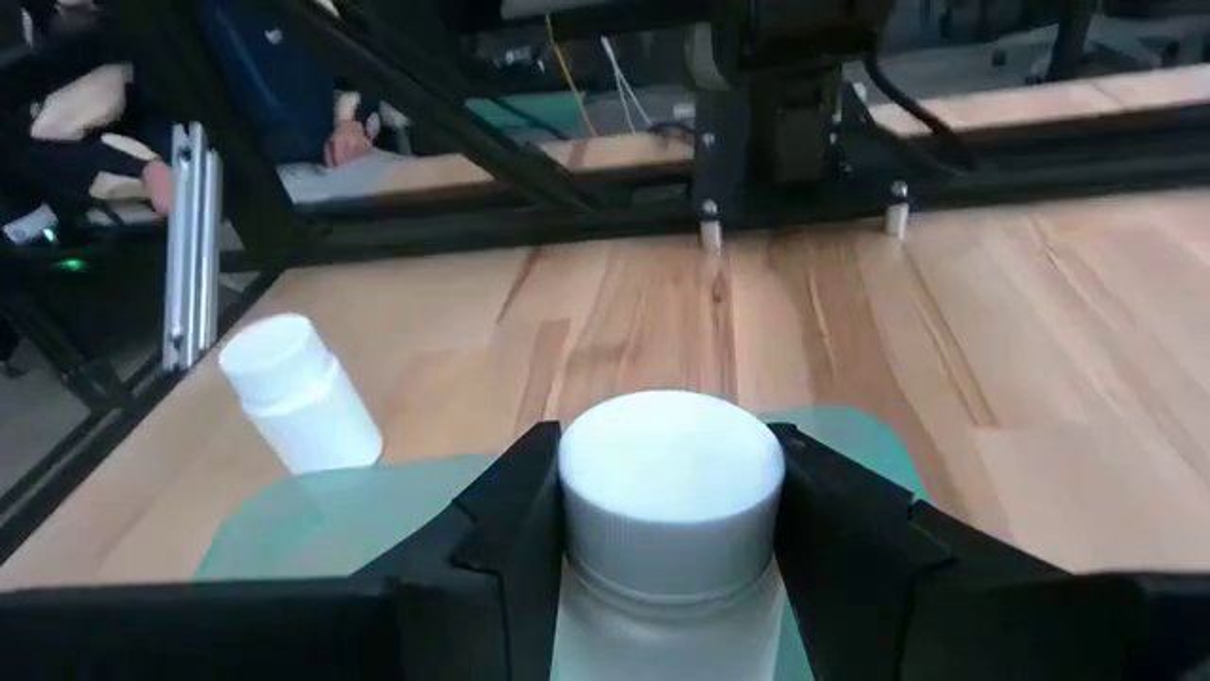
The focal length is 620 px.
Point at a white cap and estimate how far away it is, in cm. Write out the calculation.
Position in the image: (670, 456)
Opposite edges: (566, 497), (777, 497)
Apparent span = 777 − 566 = 211 px
True span ≈ 2.9 cm
Depth = focal length × true span / apparent span = 620 × 2.9 / 211 = 8.5 cm
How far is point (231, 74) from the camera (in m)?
0.38
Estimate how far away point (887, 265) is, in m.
0.33
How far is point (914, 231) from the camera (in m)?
0.35
